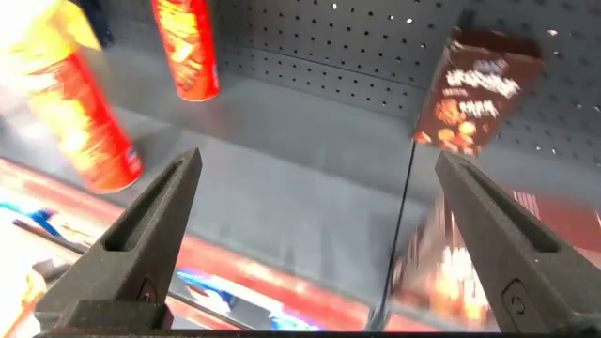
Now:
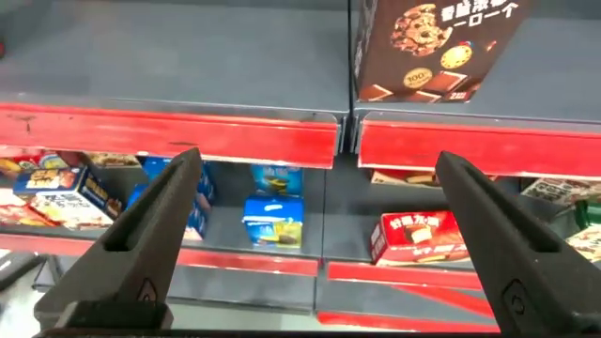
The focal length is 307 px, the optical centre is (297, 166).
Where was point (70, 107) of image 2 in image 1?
hidden
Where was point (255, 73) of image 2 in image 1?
[315, 245]
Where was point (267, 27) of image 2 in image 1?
[334, 200]
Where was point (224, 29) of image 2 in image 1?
[301, 193]
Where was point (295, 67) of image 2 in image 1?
[347, 248]
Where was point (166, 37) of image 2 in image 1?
[257, 189]
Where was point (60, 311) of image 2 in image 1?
on the gripper
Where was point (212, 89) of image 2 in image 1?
[280, 252]
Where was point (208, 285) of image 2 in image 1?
out of view
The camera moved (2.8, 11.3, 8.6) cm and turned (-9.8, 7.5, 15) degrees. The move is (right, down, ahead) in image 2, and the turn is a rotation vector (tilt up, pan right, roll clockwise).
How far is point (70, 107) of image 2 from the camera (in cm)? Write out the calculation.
In image 1: hidden, so can't triangulate
Estimated depth ≈ 27.0 cm
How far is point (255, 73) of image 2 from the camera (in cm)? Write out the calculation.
In image 1: (315, 245)
Lens distortion: small
With the camera's turn undone = (315, 245) rotated by (9.8, -7.5, -15) degrees = (288, 189)
Shift in y = 189 - 73 = 116 px
Pixels from centre = 189 - 166 = 23 px
Depth = (focal length × move down - pixels from centre × move ahead) / shift = (307 × 11.3 - 23 × 8.6) / 116 = (3469.1 - 197.8) / 116 = 3271.3 / 116 = 28.2 cm
